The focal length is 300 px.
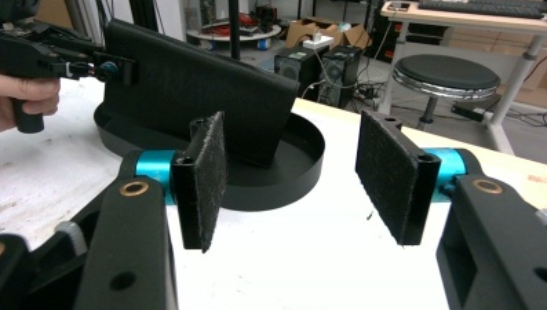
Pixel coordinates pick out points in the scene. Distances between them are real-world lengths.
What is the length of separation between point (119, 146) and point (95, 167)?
3.3 centimetres

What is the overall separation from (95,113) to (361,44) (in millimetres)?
2492

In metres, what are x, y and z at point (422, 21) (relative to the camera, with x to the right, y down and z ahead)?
(0.576, -0.519, 1.157)

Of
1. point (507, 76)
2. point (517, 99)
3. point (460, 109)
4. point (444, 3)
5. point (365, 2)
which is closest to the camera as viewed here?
point (444, 3)

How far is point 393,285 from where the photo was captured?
0.714ft

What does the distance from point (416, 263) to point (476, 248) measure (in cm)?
20.1

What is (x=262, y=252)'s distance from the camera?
237mm

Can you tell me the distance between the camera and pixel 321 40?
177.2 centimetres

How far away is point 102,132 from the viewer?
330 millimetres

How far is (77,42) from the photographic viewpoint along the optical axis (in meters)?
0.289

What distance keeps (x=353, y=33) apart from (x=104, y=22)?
184.2 cm

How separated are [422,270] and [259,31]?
2.992 metres

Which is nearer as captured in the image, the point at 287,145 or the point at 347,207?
the point at 347,207

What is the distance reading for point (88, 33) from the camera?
178.7cm

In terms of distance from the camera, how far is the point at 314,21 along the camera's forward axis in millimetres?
2724

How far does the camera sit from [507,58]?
1419 millimetres

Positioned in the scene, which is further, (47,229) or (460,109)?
(460,109)

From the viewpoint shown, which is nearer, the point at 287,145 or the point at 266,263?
the point at 266,263

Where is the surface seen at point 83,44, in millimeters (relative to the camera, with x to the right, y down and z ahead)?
(-189, -109, 291)

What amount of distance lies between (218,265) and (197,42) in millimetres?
2975

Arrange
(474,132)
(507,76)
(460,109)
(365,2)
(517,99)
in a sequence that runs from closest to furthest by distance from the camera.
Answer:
1. (507,76)
2. (474,132)
3. (460,109)
4. (517,99)
5. (365,2)

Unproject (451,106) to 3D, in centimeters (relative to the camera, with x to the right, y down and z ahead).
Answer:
(115.4, -31.4, 195.1)

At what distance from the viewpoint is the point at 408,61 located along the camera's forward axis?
1041 mm
